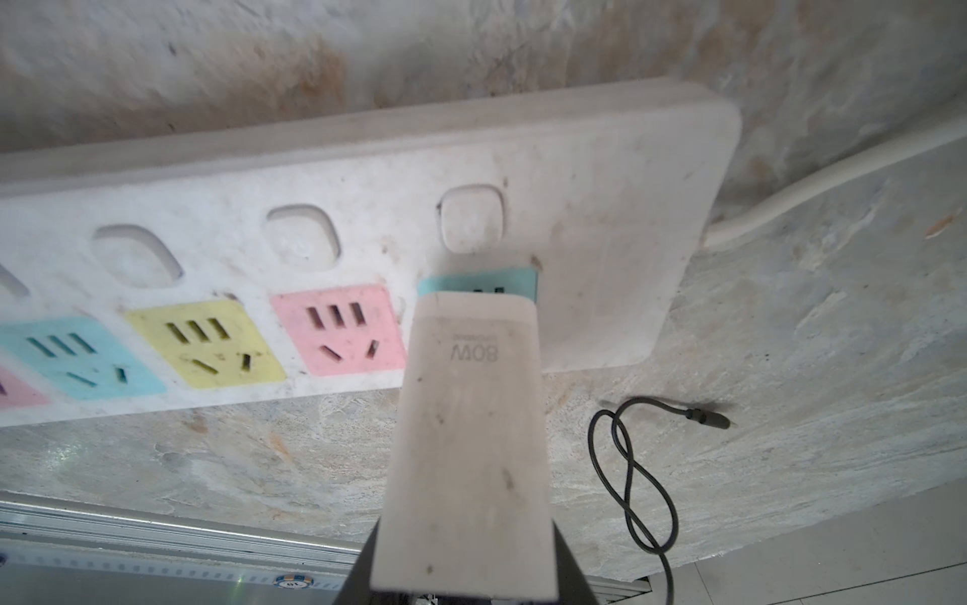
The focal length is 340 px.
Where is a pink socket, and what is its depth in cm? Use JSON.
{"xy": [340, 330], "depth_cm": 11.4}
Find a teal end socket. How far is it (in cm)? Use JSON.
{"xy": [478, 280], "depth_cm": 10.2}
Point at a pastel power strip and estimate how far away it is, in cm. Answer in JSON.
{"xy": [365, 209], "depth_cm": 8.6}
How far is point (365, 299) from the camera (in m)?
0.105
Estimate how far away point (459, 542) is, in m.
0.064
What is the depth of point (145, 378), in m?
0.123
